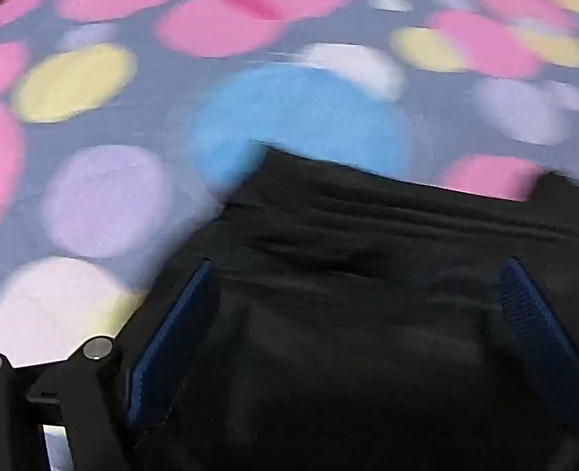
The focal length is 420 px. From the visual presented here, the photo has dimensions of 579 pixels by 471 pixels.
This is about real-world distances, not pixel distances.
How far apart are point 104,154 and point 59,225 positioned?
0.187 feet

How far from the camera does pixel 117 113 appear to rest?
0.27m

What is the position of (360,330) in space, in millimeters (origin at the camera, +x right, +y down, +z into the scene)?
(30, 42, 178)

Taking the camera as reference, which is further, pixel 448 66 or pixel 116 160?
pixel 448 66

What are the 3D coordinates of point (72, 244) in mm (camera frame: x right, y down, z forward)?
(-122, 10, 213)

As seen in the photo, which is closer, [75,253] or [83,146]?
[75,253]

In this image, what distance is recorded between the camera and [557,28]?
38.4 cm

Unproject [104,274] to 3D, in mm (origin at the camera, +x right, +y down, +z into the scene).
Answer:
(-98, 24, 206)

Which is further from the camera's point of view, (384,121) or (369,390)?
(384,121)

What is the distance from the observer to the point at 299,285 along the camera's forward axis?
0.631 ft

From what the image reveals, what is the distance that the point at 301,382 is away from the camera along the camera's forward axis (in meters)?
0.17

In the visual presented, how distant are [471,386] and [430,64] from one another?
10.73 inches

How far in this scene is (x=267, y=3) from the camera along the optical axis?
14.30 inches

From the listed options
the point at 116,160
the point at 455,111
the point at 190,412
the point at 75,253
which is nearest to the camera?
the point at 190,412

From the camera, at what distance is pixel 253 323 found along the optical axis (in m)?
0.18

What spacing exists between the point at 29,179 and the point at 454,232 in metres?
0.26

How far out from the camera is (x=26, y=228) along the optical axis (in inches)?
8.43

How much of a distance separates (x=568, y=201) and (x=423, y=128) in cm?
11.6

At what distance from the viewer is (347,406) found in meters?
0.16

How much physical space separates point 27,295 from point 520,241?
0.864ft

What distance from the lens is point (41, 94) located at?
27.3 cm

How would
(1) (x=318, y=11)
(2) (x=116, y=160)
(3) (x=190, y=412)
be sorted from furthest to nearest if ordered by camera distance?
(1) (x=318, y=11)
(2) (x=116, y=160)
(3) (x=190, y=412)

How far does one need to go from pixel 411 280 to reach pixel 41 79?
0.31m
